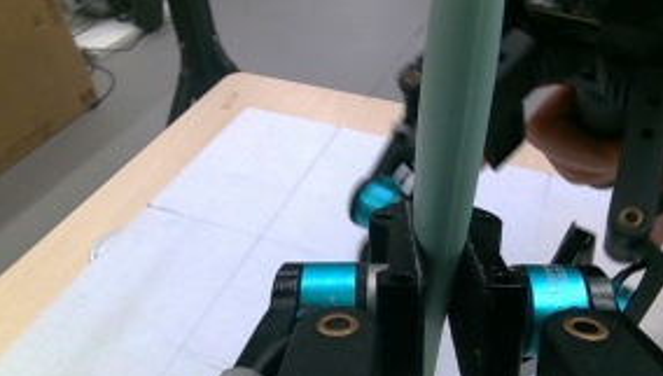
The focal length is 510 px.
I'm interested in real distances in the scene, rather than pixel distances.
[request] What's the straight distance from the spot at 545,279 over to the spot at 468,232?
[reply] 0.8 inches
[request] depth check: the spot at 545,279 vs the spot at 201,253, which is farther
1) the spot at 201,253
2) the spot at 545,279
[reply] 1)
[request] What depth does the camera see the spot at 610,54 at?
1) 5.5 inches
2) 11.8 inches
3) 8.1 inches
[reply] 1)
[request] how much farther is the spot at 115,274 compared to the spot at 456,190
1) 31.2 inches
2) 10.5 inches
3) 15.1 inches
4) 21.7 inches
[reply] 3)
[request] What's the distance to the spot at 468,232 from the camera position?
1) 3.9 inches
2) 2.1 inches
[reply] 1)
